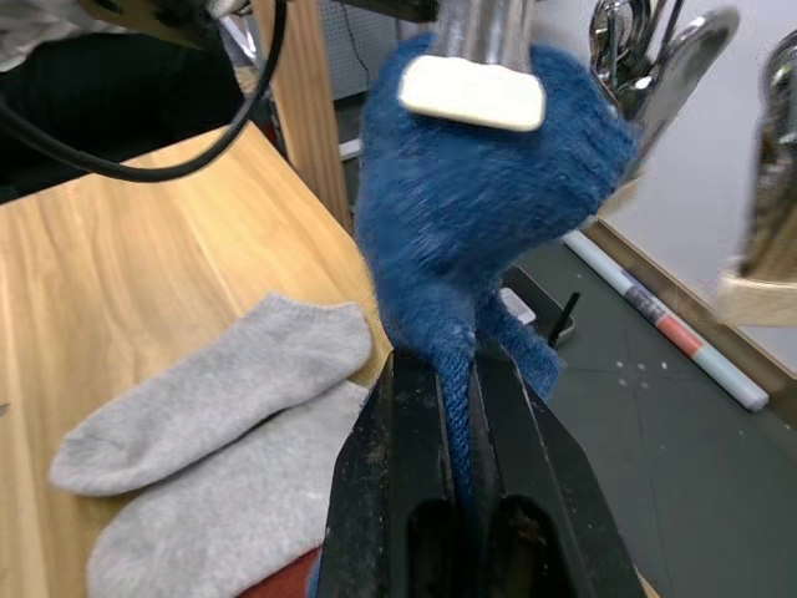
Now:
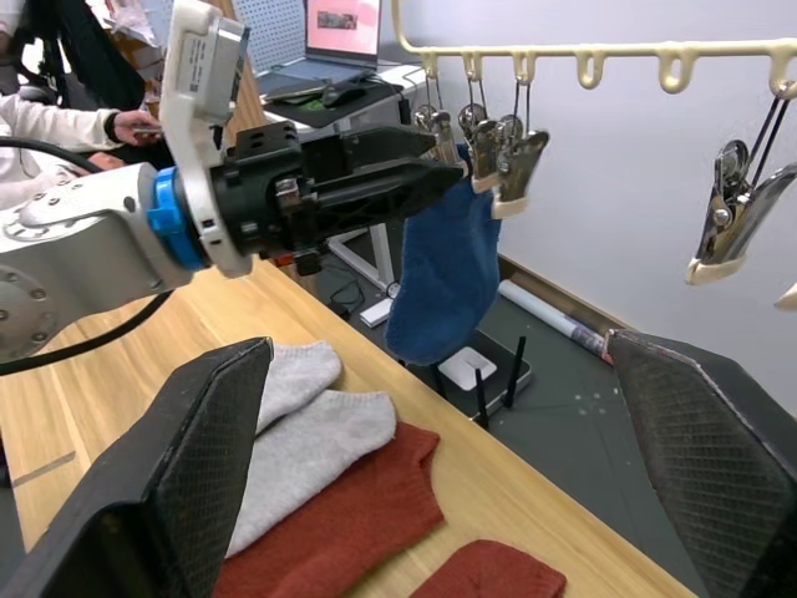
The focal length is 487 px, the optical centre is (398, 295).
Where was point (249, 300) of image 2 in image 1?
[261, 222]
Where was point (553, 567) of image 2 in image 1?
out of view
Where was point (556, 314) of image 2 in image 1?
[613, 268]
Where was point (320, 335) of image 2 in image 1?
[348, 290]
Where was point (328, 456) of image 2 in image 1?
hidden
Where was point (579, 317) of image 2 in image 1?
[638, 274]
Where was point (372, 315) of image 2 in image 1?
hidden
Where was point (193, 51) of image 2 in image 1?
out of view
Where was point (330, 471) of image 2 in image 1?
hidden
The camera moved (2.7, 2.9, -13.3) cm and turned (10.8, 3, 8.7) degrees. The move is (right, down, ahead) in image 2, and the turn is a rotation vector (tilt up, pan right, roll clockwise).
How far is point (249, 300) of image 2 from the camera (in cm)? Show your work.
Same point in image 1: (261, 222)
Lens distortion: small
With the camera's turn undone = (261, 222) rotated by (-10.8, -3, -8.7) degrees = (231, 337)
Parallax in y = 337 − 300 = 37 px
Pixels from centre = 337 − 295 = 42 px
Depth = (focal length × move down − pixels from centre × move ahead) / parallax = (487 × 2.9 − 42 × (-13.3)) / 37 = (1412.3 − (-558.6)) / 37 = 1970.9 / 37 = 53.3 cm
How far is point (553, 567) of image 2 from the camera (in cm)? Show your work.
Same point in image 1: out of view, so can't triangulate
Depth ≈ 29.2 cm
